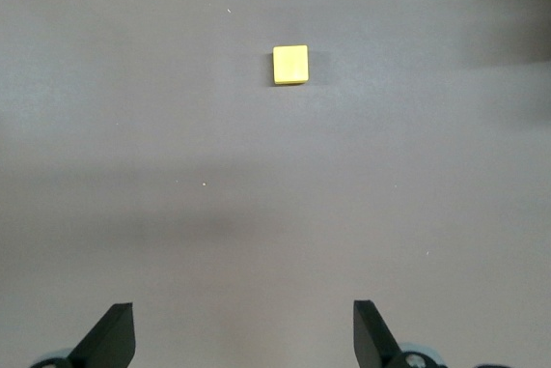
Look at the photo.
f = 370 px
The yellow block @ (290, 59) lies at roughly 54 centimetres from the camera.
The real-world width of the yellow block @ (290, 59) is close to 5 centimetres.
